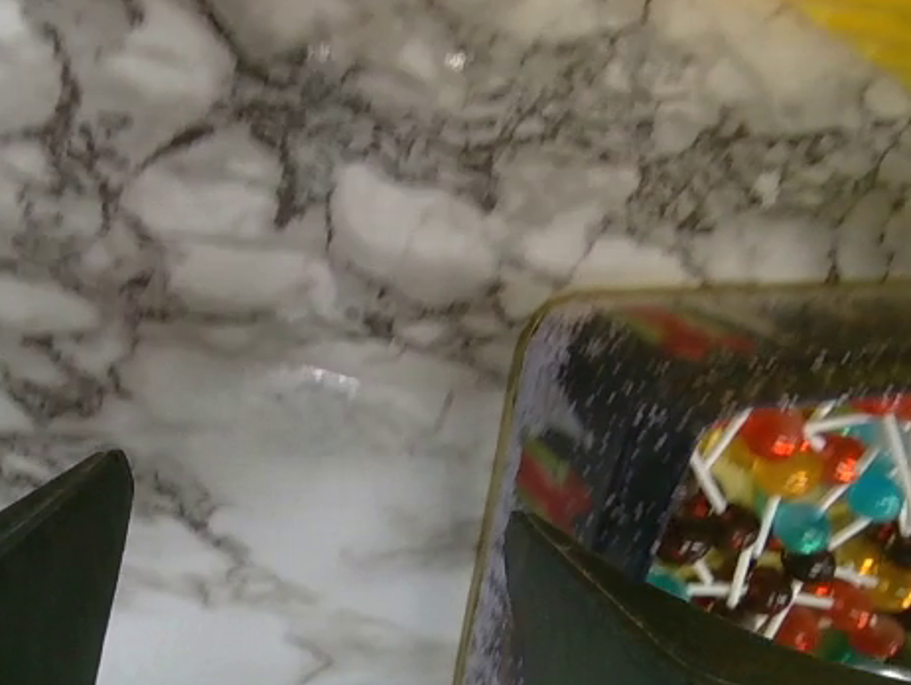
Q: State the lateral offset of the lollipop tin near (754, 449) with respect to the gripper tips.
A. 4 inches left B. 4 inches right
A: B.
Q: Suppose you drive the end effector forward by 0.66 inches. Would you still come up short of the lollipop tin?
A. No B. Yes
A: B.
